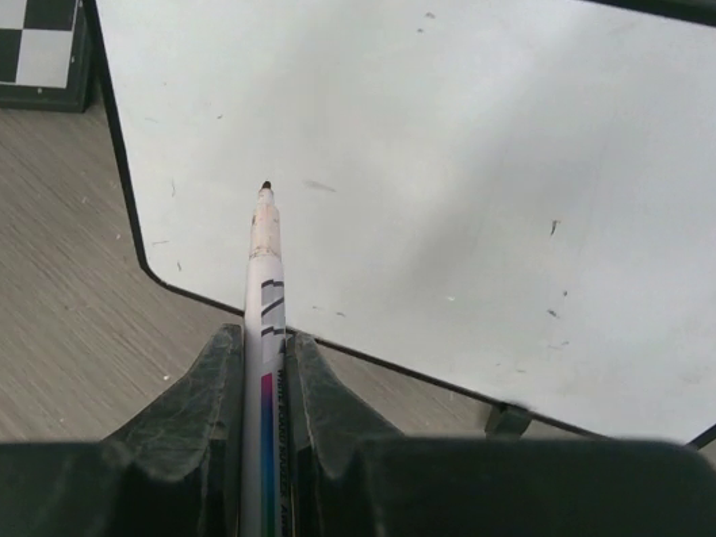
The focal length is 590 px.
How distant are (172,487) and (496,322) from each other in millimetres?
239

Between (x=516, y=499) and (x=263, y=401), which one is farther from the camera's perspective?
(x=263, y=401)

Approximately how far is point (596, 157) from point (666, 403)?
0.454ft

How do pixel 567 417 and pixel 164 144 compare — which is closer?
pixel 164 144

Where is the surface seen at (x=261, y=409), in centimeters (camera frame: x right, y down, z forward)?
(-1.9, 2.7, 11.2)

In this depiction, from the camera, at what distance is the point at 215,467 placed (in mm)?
74

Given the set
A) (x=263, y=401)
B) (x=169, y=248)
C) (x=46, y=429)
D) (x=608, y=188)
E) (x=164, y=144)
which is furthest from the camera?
(x=46, y=429)

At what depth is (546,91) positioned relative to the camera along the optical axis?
188 mm

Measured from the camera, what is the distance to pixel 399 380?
345 mm

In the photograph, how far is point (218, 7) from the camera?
0.195 metres

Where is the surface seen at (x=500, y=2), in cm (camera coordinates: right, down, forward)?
(4.0, -7.6, 17.3)

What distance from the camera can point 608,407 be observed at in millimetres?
293

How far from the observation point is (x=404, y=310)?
11.03 inches

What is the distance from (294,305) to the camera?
0.306 metres

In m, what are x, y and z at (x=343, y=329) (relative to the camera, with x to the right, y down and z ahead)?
(-0.009, 0.032, 0.307)

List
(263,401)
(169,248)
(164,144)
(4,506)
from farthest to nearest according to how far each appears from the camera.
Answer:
(169,248), (164,144), (263,401), (4,506)

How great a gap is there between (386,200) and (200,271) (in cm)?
12.5

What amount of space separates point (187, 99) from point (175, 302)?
16.2cm

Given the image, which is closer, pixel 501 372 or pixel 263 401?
pixel 263 401

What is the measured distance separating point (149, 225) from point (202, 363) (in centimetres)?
20.1

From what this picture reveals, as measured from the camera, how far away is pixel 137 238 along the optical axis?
0.305m

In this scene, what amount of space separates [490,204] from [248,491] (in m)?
0.155

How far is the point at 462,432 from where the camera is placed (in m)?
0.342
